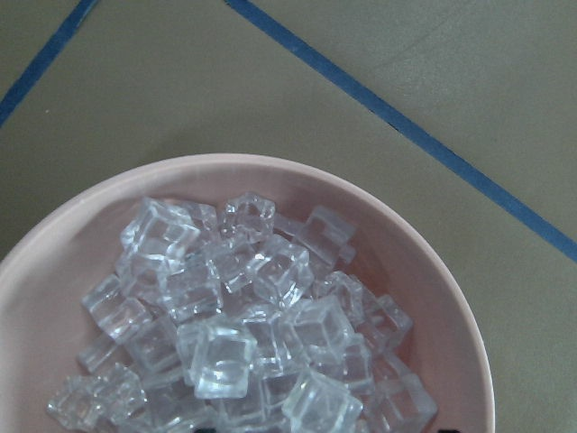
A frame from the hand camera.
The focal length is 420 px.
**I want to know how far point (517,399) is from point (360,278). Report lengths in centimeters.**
14.2 centimetres

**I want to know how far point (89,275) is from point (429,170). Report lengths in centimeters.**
20.2 centimetres

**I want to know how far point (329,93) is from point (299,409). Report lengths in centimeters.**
18.0 centimetres

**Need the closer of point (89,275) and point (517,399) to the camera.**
Point (89,275)

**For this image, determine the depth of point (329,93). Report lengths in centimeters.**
25.8 centimetres

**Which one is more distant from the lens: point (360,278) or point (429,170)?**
Point (429,170)

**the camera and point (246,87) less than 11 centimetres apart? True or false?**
False

